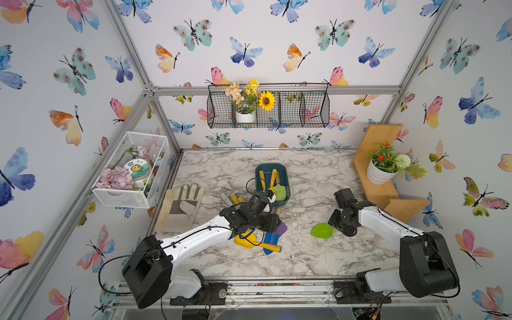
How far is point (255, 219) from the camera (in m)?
0.666
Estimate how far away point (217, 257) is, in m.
0.840
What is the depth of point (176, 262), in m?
0.436
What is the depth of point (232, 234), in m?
0.567
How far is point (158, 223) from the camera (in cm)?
93.4
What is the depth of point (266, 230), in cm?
71.4
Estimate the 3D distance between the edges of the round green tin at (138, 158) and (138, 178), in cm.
7.5
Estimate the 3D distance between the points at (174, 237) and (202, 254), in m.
0.431
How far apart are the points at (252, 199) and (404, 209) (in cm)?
61.4
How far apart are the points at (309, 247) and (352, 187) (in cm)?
40.8
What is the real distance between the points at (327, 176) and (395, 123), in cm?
43.2
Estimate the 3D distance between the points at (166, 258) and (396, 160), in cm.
92.8
